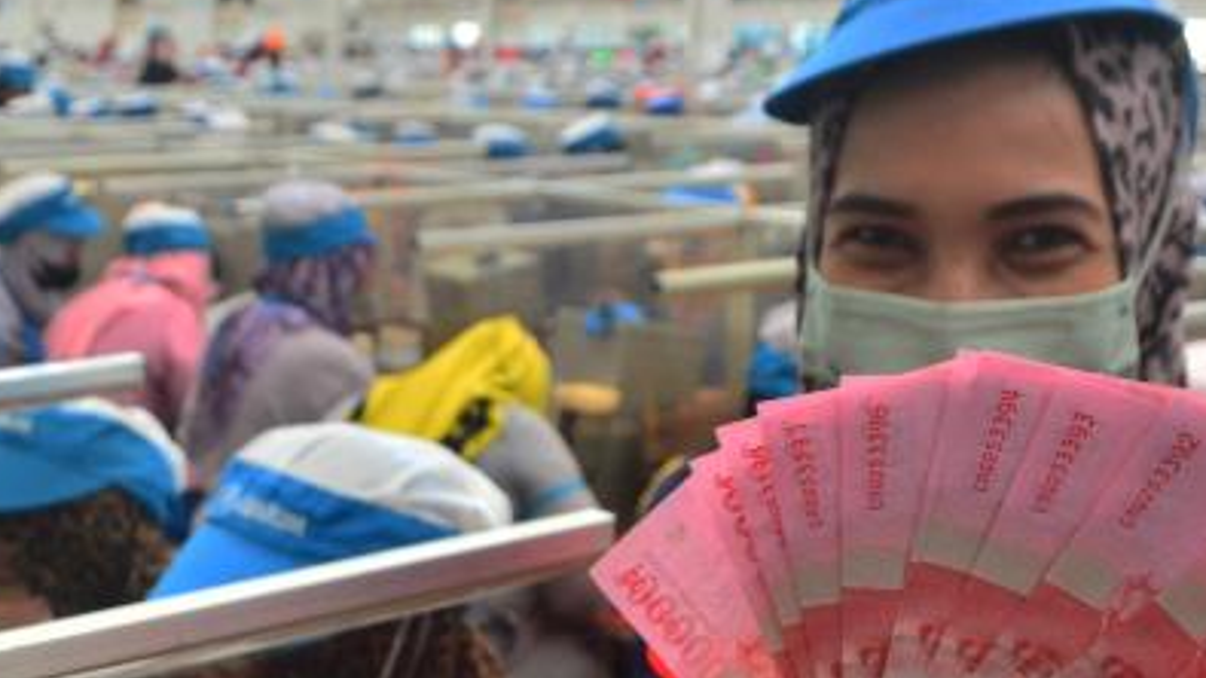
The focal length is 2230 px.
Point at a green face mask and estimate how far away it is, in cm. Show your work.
Position in the image: (963, 328)
Edges: (798, 328), (1137, 331)
Size in the image = √((1137 - 798)² + (331 - 328)²) = 339 px
Actual size ≈ 14.5 cm
Depth = focal length · actual size / size in the image = 2230 · 14.5 / 339 = 95.4 cm
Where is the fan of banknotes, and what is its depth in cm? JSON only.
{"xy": [1030, 594], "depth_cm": 71.1}
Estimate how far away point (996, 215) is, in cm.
93.7
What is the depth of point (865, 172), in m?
0.963
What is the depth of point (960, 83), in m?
0.946
